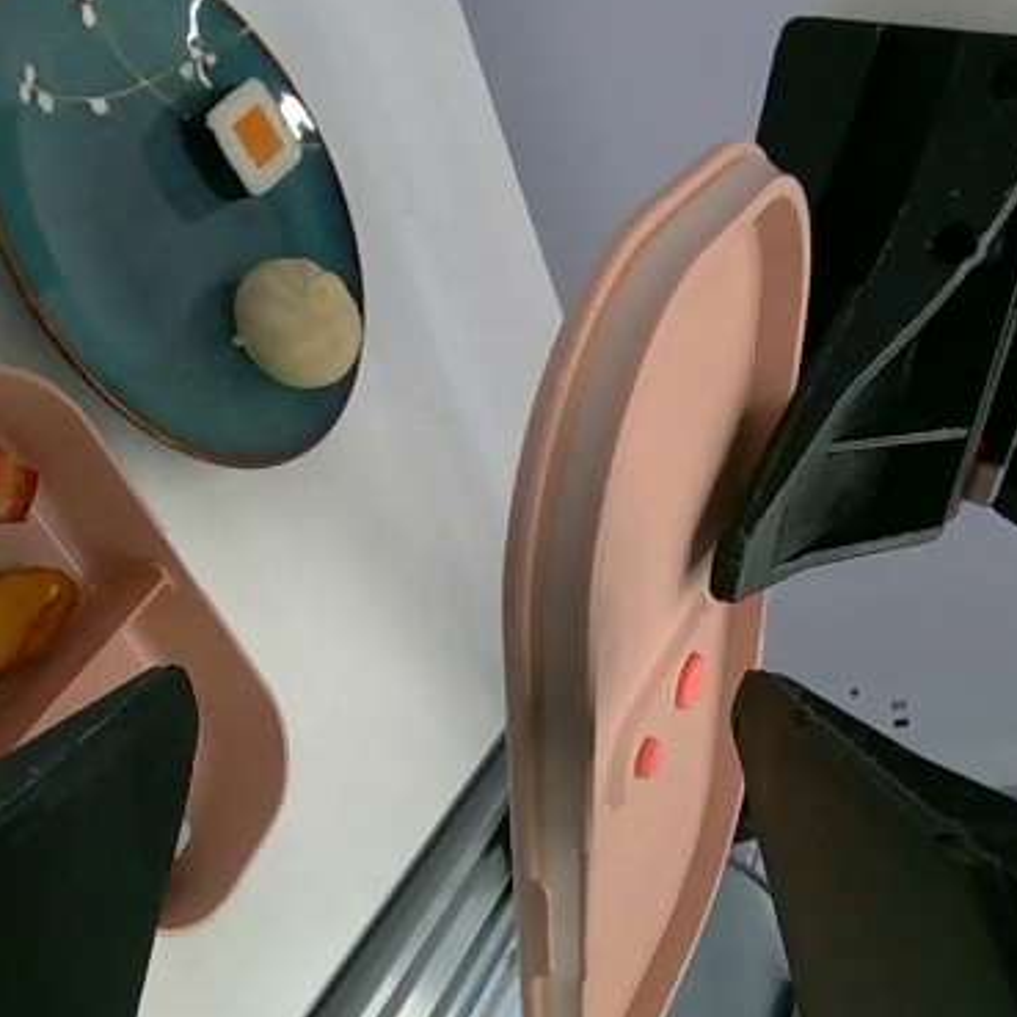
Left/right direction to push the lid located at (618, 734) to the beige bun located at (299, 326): left.
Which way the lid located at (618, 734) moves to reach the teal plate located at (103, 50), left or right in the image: left.
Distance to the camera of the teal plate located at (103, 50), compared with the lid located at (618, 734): farther.
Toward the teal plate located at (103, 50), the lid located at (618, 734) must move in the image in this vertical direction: up.
